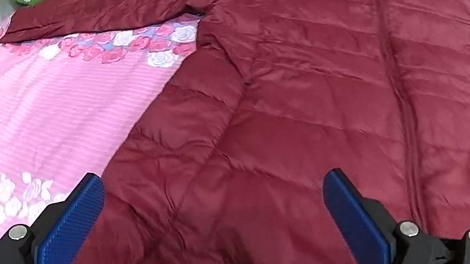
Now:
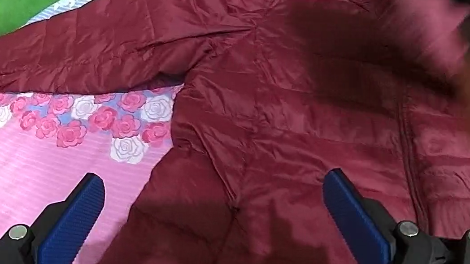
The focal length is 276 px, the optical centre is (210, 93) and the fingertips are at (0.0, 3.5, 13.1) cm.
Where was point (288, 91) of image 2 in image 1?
[286, 18]
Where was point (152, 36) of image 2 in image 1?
out of view
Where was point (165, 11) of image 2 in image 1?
out of view
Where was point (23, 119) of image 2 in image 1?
[71, 50]
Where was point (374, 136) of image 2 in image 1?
[358, 47]
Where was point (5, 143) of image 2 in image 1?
[55, 68]
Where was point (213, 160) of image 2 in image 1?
[228, 54]
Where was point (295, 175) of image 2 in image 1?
[292, 64]
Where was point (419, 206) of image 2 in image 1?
[401, 98]
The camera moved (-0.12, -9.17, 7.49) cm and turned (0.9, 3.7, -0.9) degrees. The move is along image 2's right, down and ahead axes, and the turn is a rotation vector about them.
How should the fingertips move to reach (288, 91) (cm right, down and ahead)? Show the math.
Same point in image 1: (286, 18)
Lens distortion: too large to triangulate
Depth by eye ≈ 27.6 cm
Right of the camera = (x − centre x) × depth ÷ focal length = (288 − 210) × 27.6 ÷ 276 = 7.8 cm
Down from the camera = (y − centre y) × depth ÷ focal length = (91 − 93) × 27.6 ÷ 276 = -0.2 cm
Offset = (right, down, depth) − fingertips = (7.8, -0.2, 27.6) − (0.0, 3.5, 13.1) = (7.8, -3.7, 14.5) cm
Between the fingers? no
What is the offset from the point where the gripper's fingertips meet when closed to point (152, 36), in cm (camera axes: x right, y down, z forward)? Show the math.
Same point in image 1: out of view, so can't triangulate
Depth by eye ≈ 32.0 cm
Right of the camera ≈ -7.0 cm
Down from the camera ≈ -6.9 cm
Offset = (right, down, depth) − fingertips = (-7.0, -6.9, 32.0) − (0.0, 3.5, 13.1) = (-7.0, -10.4, 18.9) cm
Between the fingers? no
